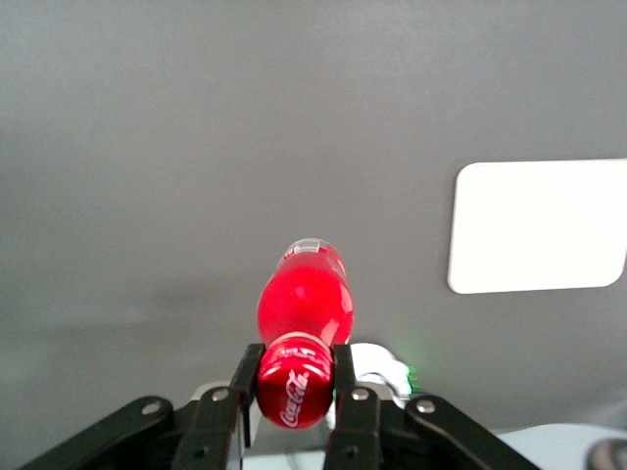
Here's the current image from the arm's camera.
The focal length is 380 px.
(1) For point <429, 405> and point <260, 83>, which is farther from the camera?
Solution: point <260, 83>
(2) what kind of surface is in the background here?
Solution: Plain, smooth grey surface
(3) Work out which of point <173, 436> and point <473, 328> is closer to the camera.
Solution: point <173, 436>
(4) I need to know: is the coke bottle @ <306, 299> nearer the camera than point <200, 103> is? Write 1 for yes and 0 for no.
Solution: 1
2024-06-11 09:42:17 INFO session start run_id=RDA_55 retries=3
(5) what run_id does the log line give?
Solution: RDA_55
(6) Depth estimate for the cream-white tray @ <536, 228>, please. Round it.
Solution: 0.75 m
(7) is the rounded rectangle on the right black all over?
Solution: No, it's white
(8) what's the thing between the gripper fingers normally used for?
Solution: It's a bottle for holding a soft drink.
